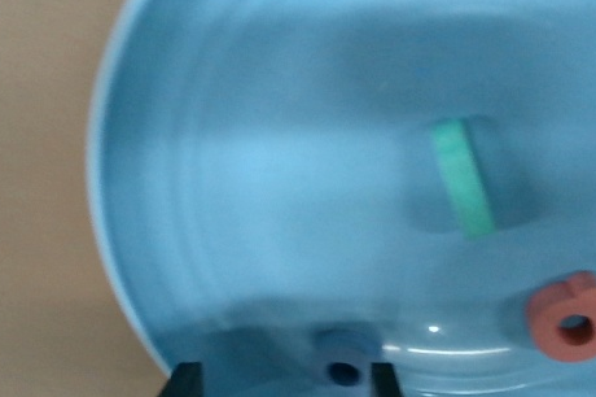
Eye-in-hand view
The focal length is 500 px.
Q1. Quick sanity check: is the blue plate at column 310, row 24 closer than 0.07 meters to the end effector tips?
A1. No

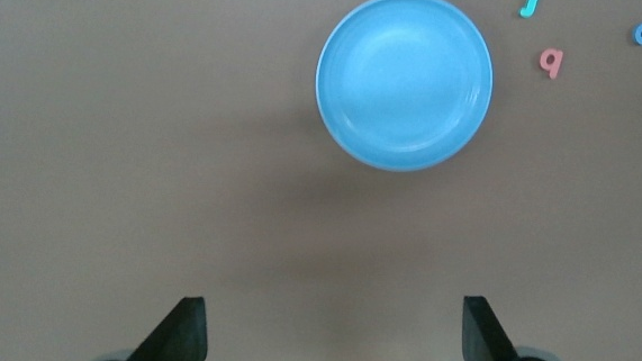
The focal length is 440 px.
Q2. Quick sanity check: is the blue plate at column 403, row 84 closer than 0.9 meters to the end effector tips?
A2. Yes

